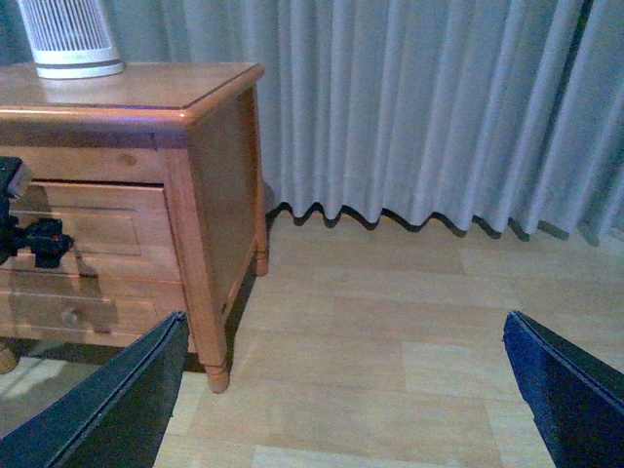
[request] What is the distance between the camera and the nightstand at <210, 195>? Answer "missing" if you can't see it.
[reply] 54.3 cm
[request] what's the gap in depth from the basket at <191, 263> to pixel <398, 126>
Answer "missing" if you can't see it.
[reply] missing
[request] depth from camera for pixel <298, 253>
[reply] 109.5 cm
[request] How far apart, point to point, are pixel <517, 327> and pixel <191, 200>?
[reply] 44.4 cm
